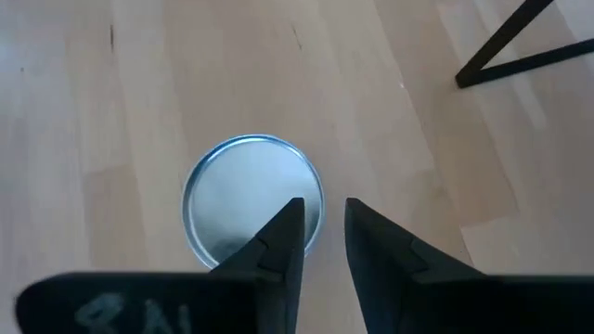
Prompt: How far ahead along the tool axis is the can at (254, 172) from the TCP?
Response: around 3.8 cm

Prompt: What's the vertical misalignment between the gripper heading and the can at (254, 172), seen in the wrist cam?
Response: 0.2 cm up

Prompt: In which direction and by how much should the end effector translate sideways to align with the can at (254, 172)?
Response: 3.0 cm to the left

